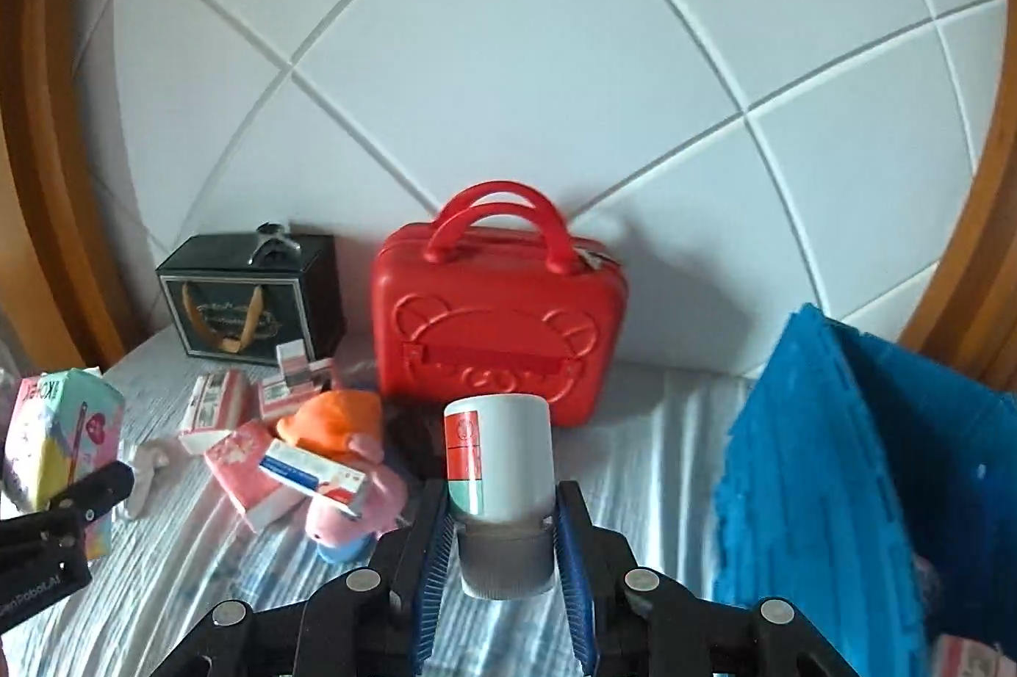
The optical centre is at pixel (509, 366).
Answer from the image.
Q: Determine the vector, in centimetres, from the camera's origin to the small white bottle, with components along x right, y up, z backward.
A: (-0.1, -2.2, -11.2)
Q: Locate the orange-and-pink plush toy in 3D relative to the camera. Output x, y, z in centimetres, where the axes are x right, y up, z backward.
A: (-17.9, -6.3, -47.2)
